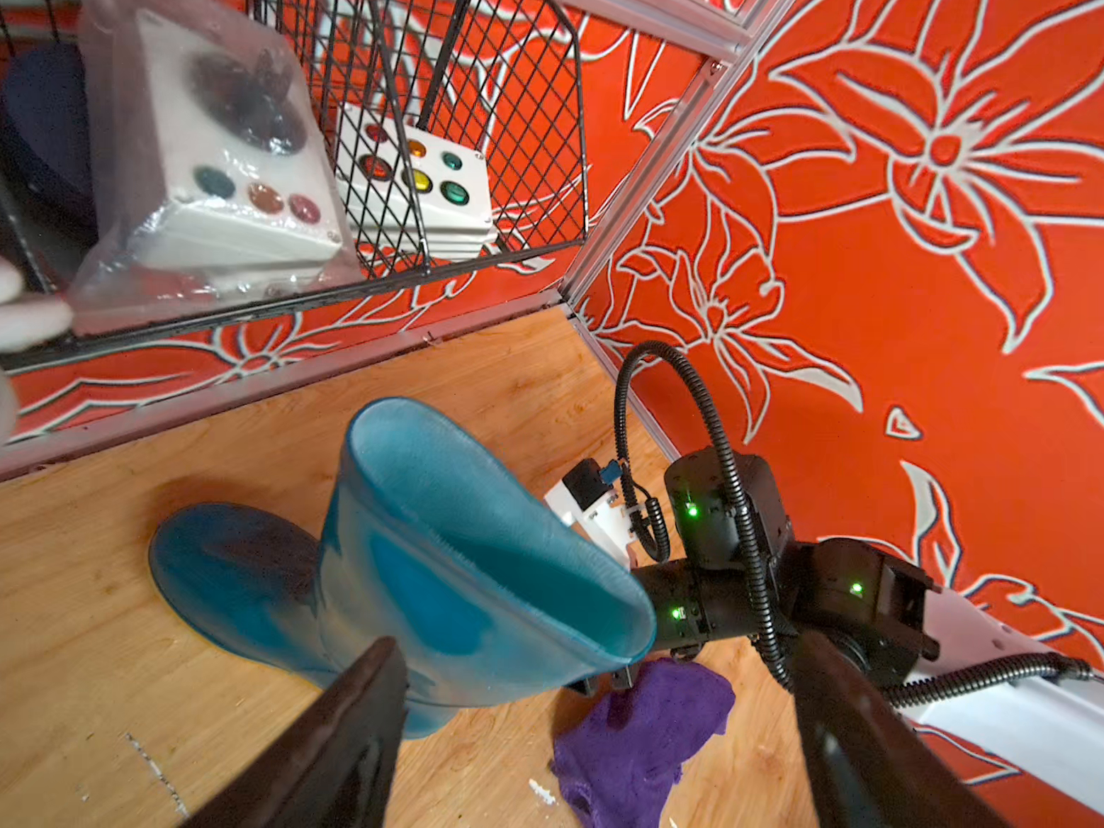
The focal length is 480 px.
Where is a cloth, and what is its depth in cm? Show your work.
Position in the image: (643, 728)
Endpoints: (607, 696), (678, 780)
Size in pixels = √((678 - 607)² + (780 - 696)²) = 110 px
Real size ≈ 10.1 cm
Distance from the camera = focal length × real size / size in pixels = 480 × 10.1 / 110 = 44.1 cm
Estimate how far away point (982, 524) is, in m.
0.553
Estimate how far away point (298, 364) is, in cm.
49.1
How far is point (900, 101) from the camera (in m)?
0.480
